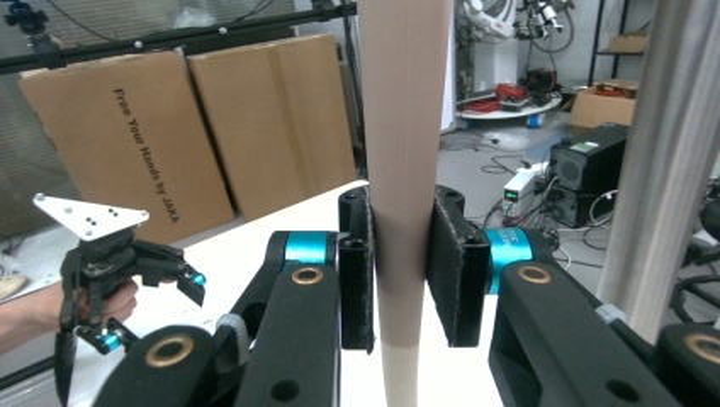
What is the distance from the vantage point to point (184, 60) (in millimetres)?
1799

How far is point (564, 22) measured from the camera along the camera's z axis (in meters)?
3.00

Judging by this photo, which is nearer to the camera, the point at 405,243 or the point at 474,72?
the point at 405,243

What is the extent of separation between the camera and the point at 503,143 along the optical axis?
262.6 centimetres

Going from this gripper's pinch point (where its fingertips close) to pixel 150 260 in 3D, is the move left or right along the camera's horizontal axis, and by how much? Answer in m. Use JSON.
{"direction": "left", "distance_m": 0.244}

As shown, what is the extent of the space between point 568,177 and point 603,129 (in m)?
0.32

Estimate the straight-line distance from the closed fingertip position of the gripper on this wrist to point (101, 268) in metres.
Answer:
0.38

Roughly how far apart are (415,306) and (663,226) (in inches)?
2.82

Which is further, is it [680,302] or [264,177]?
[264,177]

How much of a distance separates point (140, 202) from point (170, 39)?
1.04 meters

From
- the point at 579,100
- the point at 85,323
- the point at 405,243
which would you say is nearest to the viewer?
the point at 405,243

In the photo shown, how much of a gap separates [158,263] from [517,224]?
162.8 centimetres

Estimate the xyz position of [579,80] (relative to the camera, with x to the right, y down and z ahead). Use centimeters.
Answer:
(183.9, -102.4, 307.5)

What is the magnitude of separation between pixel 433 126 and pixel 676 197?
7.0cm

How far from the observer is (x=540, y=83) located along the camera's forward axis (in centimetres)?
312.8

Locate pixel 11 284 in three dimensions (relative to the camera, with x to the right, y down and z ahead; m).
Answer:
(-1.607, 0.376, 1.689)

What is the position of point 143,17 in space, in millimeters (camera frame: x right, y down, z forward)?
(-1480, -1262, 2498)

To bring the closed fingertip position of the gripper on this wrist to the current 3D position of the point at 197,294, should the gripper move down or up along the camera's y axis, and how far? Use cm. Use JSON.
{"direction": "down", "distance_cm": 9.4}

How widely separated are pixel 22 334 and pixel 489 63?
10.473ft

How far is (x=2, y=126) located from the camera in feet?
6.96

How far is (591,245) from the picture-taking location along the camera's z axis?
60.94 inches

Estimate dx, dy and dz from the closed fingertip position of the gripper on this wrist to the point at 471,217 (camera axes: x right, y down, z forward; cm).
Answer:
(55.9, 7.3, 178.4)

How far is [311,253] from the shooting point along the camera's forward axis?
0.263ft

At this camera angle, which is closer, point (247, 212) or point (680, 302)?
point (680, 302)

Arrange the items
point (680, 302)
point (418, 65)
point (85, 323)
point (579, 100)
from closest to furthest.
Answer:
point (418, 65)
point (85, 323)
point (680, 302)
point (579, 100)

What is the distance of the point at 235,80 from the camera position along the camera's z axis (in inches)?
71.75

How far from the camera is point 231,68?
1798mm
